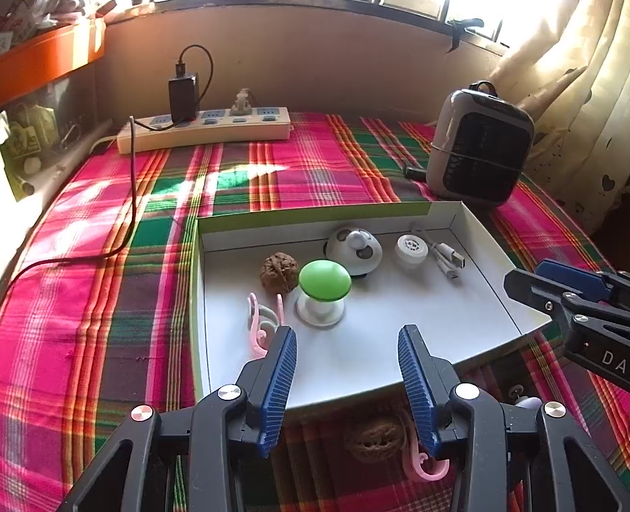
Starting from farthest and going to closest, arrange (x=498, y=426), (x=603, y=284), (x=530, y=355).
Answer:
(x=530, y=355), (x=603, y=284), (x=498, y=426)

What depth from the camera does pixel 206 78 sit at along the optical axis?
18.09 inches

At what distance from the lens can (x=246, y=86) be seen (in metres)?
0.485

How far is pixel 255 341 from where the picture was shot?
0.168 metres

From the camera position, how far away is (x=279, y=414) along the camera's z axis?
0.274 feet

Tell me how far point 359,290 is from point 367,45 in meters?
0.473

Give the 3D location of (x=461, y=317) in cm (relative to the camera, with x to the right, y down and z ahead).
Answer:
(11.3, 4.9, 21.3)

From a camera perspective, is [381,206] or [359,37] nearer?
[381,206]

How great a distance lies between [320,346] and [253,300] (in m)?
0.052

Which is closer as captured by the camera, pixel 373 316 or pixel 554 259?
pixel 373 316

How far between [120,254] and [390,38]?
1.784 feet

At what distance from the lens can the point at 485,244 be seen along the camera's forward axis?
24.0cm

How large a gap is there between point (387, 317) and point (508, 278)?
0.089m

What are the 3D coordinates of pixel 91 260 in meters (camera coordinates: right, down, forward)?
(-0.200, 0.004, 0.217)

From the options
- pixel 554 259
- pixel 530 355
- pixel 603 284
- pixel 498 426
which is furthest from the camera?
pixel 554 259

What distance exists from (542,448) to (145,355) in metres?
0.209

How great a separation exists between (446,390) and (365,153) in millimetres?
371

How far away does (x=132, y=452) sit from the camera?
2.09 inches

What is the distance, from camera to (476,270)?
251 millimetres

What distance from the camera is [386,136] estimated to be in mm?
455

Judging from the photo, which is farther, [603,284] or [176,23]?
[176,23]

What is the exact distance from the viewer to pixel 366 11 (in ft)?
1.332

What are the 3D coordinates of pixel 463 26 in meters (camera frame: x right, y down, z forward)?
(0.279, -0.458, 0.418)
